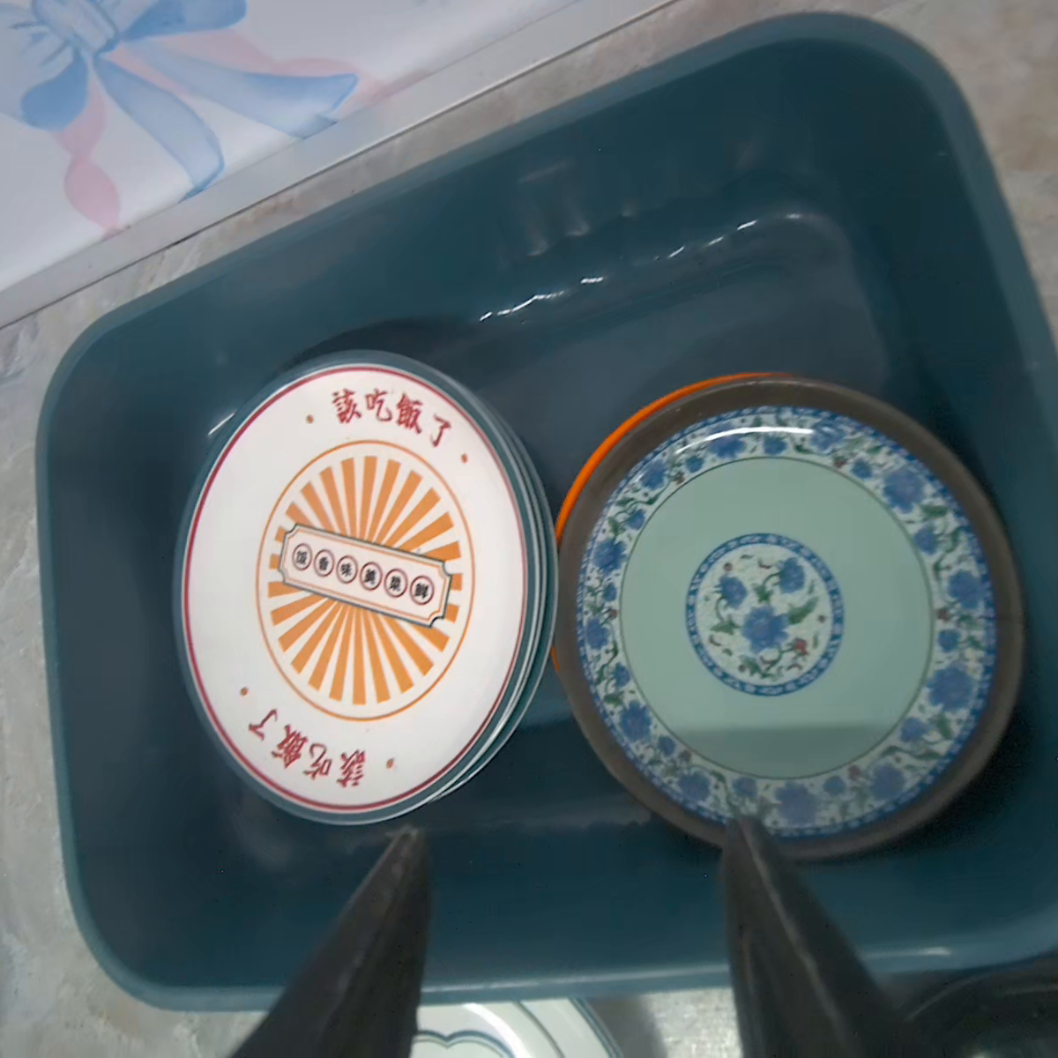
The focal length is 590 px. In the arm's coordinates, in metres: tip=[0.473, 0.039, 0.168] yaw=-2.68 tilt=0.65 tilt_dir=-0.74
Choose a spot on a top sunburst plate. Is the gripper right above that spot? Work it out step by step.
Top sunburst plate: at (230, 585)
Where the gripper would land: (670, 724)
Offset right in the image ≈ -0.197 m
Offset up in the image ≈ 0.050 m
Image right, in the arm's axes = (cos(yaw), sin(yaw)) = (cos(-2.68), sin(-2.68)) = (-0.895, -0.445)
Image up, in the arm's axes = (-sin(yaw), cos(yaw)) = (0.445, -0.895)
Move = offset right * image right + offset up * image up = -0.197 * (-0.895, -0.445) + 0.050 * (0.445, -0.895) = (0.199, 0.043) m
Target = tip + move = (0.473, 0.039) + (0.199, 0.043) = (0.672, 0.082) m
Length of the move = sqrt(0.199^2 + 0.043^2) = 0.204 m
Lined up (within 0.02 m)? 0.204 >= 0.02, so no
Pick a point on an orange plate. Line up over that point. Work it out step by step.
Orange plate: at (612, 437)
Where the gripper would land: (670, 724)
Offset right in the image ≈ -0.019 m
Offset up in the image ≈ 0.101 m
Image right, in the arm's axes = (cos(yaw), sin(yaw)) = (cos(-2.68), sin(-2.68)) = (-0.895, -0.445)
Image up, in the arm's axes = (-sin(yaw), cos(yaw)) = (0.445, -0.895)
Move = offset right * image right + offset up * image up = -0.019 * (-0.895, -0.445) + 0.101 * (0.445, -0.895) = (0.062, -0.082) m
Target = tip + move = (0.473, 0.039) + (0.062, -0.082) = (0.535, -0.043) m
Length of the move = sqrt(0.062^2 + (-0.082)^2) = 0.103 m
Lined up before the move (within 0.02 m)? 0.103 >= 0.02, so no
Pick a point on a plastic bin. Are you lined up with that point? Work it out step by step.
Plastic bin: at (149, 871)
Where the gripper would land: (670, 724)
Offset right in the image ≈ -0.210 m
Offset up in the image ≈ -0.061 m
Image right, in the arm's axes = (cos(yaw), sin(yaw)) = (cos(-2.68), sin(-2.68)) = (-0.895, -0.445)
Image up, in the arm's axes = (-sin(yaw), cos(yaw)) = (0.445, -0.895)
Move = offset right * image right + offset up * image up = -0.210 * (-0.895, -0.445) + (-0.061) * (0.445, -0.895) = (0.161, 0.148) m
Target = tip + move = (0.473, 0.039) + (0.161, 0.148) = (0.634, 0.187) m
Length of the move = sqrt(0.161^2 + 0.148^2) = 0.219 m
Lined up (within 0.02 m)? 0.219 >= 0.02, so no
